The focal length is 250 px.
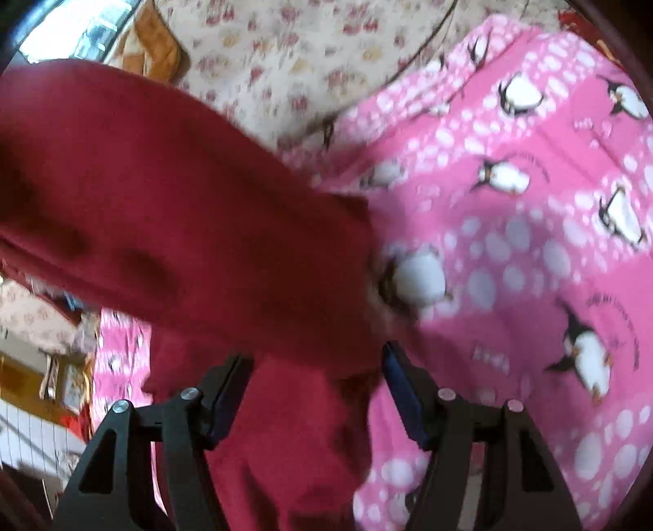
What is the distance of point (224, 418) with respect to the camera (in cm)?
7.5

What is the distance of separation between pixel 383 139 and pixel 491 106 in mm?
135

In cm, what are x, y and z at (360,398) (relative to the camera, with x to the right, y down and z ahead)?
(2.7, 7.1, 13.7)

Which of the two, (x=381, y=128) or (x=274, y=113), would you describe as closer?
(x=381, y=128)

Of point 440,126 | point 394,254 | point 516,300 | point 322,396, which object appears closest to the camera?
point 516,300

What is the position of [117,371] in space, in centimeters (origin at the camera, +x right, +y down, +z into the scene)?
(-54.0, 25.0, 48.9)

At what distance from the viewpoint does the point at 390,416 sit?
12.0 cm

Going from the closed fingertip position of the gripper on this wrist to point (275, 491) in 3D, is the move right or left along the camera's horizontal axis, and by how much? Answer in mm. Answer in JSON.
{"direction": "left", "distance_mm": 29}

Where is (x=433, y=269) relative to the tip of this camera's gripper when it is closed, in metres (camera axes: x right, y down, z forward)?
(0.073, -0.043, 0.015)

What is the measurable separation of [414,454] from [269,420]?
4.14 inches

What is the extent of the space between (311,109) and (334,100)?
0.033m

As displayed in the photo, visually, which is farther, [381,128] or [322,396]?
[381,128]

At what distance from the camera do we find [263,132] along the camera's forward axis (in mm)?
304

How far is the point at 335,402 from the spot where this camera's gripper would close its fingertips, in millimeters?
42

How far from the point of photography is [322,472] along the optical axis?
0.120 metres

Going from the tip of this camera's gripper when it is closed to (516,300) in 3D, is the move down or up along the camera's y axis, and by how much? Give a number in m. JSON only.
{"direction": "up", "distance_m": 0.025}

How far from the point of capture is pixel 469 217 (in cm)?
14.5

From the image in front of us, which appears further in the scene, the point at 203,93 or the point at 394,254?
the point at 203,93

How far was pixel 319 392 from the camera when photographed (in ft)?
0.486

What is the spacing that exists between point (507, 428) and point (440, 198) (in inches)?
6.54

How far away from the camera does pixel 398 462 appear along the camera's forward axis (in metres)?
0.103

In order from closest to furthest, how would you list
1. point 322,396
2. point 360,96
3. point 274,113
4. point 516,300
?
point 516,300 < point 322,396 < point 360,96 < point 274,113

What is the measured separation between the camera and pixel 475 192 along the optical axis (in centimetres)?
15.1

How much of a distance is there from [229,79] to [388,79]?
249 millimetres

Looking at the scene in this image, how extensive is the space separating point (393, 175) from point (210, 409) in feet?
0.789

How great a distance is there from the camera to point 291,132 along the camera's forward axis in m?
0.289

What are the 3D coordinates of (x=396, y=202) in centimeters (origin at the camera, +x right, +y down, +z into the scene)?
(6.9, -6.6, 20.1)
